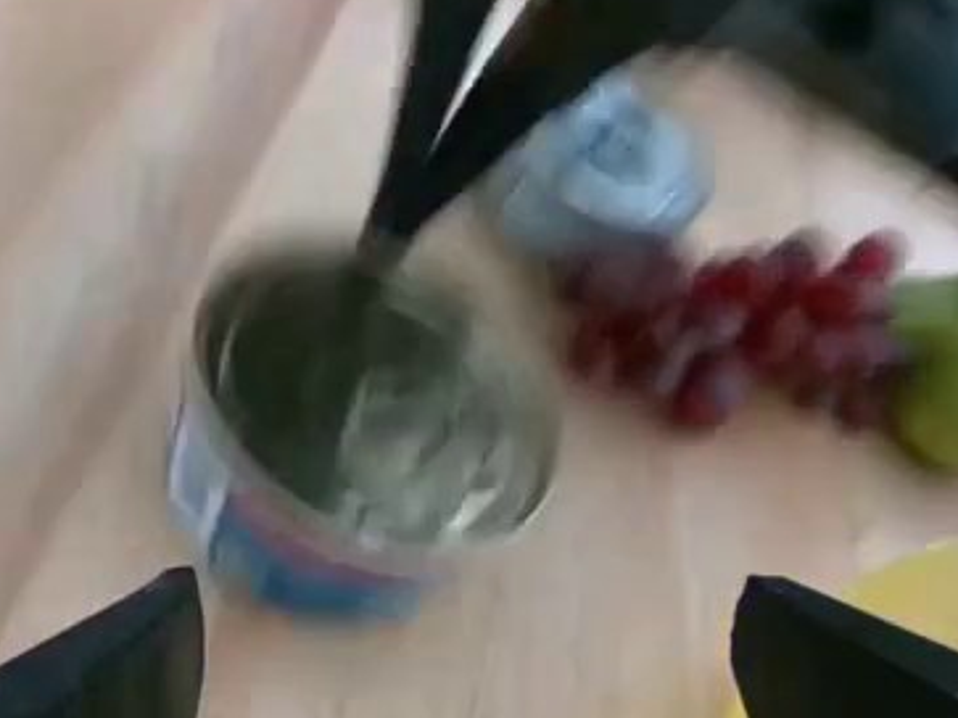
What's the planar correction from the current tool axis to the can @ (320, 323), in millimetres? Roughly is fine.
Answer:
left 24, up 18
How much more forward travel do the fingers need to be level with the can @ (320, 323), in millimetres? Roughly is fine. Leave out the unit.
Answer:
86
